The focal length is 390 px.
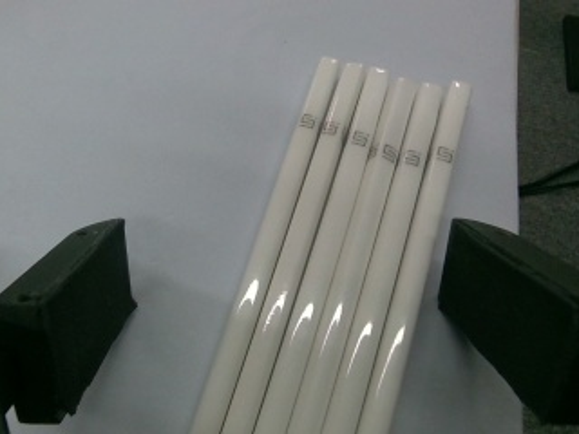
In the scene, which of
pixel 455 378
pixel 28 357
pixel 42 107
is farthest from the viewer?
pixel 42 107

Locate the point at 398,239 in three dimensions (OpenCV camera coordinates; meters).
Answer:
(0.029, 0.006, 0.108)

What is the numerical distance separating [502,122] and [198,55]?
107 mm

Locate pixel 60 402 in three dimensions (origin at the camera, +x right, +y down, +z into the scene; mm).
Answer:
(-37, 30, 60)

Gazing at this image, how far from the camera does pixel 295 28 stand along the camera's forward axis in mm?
150

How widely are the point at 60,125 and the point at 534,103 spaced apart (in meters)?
1.257

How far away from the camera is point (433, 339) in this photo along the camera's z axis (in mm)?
102

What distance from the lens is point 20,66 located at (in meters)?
0.132

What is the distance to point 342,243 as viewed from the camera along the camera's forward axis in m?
0.106

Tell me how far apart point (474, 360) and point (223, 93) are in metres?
0.108

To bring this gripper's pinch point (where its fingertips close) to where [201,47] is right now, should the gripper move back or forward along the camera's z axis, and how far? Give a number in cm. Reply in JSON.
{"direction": "forward", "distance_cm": 2.9}

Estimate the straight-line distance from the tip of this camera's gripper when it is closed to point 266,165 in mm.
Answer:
24

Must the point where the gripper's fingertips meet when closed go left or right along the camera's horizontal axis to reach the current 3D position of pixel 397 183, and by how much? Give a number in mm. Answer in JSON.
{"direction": "right", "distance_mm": 32}

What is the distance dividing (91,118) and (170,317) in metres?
0.073

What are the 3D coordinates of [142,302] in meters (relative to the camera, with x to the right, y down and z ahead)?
(-0.038, 0.022, 0.099)

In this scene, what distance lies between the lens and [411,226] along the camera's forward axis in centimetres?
11.1

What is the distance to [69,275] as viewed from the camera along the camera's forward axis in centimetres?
6.2

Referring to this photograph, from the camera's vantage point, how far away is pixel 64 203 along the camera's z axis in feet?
0.359

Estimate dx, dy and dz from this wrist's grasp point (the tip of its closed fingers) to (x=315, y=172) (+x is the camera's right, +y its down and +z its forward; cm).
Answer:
(0.9, -1.9, 0.1)

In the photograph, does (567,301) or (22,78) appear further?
(22,78)

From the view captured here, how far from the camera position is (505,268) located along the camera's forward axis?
0.072 metres

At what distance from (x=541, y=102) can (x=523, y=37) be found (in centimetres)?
26.1

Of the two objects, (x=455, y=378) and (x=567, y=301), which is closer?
(x=567, y=301)

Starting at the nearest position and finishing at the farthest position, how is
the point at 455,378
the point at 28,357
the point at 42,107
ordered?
1. the point at 28,357
2. the point at 455,378
3. the point at 42,107

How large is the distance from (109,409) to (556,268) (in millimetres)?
94

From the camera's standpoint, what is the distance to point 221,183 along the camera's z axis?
4.60 inches
